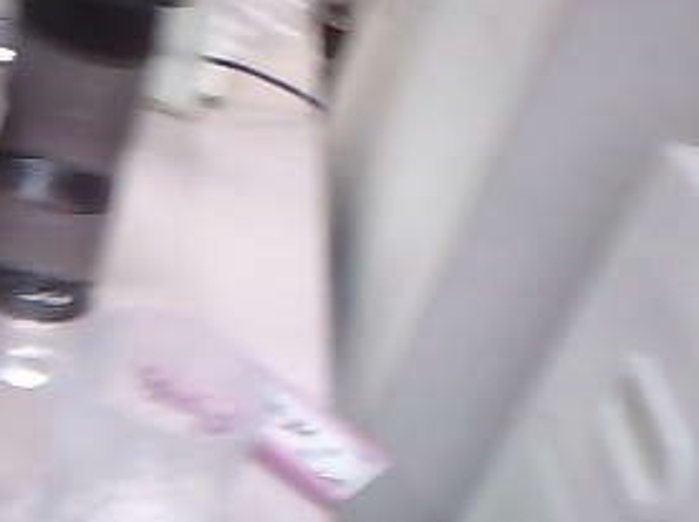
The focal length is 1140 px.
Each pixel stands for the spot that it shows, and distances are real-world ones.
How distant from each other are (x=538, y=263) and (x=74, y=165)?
243mm

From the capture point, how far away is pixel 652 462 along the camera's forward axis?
0.476 metres

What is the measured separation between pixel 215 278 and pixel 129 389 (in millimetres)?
252

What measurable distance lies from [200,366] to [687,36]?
276mm

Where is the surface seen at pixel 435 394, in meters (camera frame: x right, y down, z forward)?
(0.048, 0.075, 0.643)

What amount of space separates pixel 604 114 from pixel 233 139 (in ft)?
1.267

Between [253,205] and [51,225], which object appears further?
[253,205]

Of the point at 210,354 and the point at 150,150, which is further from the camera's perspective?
the point at 150,150

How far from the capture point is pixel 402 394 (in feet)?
2.114

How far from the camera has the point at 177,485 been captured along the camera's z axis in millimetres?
422

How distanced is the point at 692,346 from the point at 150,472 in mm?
224

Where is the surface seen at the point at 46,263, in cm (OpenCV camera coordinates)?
(-15.6, 0.1, 58.5)

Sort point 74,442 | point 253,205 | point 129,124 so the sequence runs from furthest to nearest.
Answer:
point 253,205 > point 129,124 > point 74,442

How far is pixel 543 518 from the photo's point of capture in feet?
1.839

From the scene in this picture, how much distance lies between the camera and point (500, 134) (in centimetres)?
57.9

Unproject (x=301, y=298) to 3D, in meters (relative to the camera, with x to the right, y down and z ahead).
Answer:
(-0.030, 0.024, 0.717)

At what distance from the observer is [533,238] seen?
59.9 centimetres

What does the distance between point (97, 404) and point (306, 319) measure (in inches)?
11.97

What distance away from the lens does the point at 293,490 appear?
554 millimetres

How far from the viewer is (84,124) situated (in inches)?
21.67

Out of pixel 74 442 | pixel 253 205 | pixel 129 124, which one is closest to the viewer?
pixel 74 442

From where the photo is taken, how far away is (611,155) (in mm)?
577

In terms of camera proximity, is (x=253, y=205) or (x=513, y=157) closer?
(x=513, y=157)
